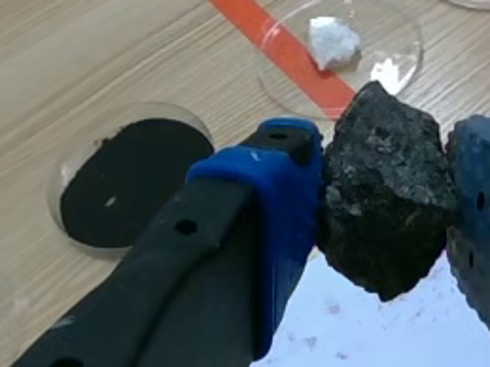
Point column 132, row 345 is 23.4 centimetres above the table.
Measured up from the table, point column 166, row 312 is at 23.0 centimetres.
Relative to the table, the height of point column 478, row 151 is 20.5 centimetres.
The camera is 30.4 centimetres above the table.
